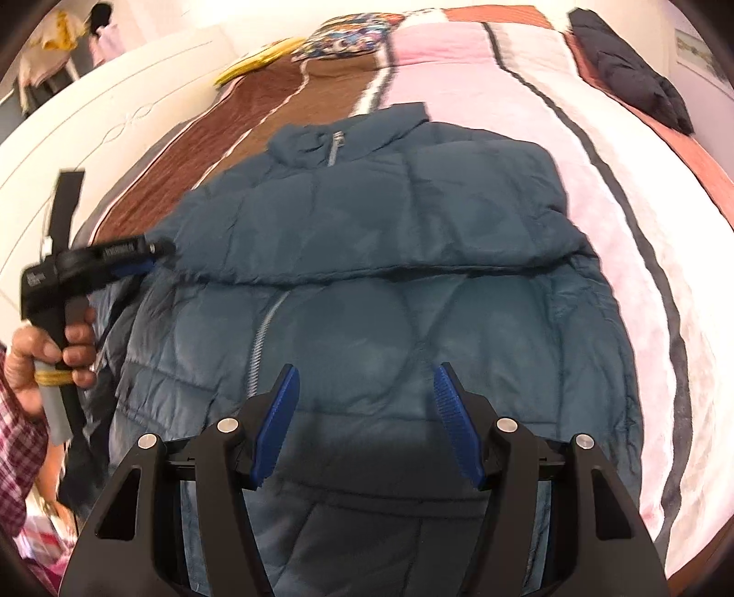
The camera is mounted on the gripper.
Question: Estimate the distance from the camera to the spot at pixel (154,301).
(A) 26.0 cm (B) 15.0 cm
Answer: (A) 26.0 cm

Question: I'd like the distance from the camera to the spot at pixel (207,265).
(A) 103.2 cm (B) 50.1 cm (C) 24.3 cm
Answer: (C) 24.3 cm

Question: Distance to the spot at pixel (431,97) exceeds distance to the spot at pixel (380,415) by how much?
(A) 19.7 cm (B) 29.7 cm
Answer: (B) 29.7 cm

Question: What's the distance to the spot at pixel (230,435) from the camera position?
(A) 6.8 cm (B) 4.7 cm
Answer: (A) 6.8 cm

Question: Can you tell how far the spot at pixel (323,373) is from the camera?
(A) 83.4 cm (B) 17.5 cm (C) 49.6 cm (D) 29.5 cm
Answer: (B) 17.5 cm

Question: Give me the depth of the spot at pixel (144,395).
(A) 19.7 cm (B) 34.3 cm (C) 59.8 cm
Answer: (A) 19.7 cm

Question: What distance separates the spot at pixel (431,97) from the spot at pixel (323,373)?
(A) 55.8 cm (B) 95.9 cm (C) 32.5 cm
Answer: (A) 55.8 cm

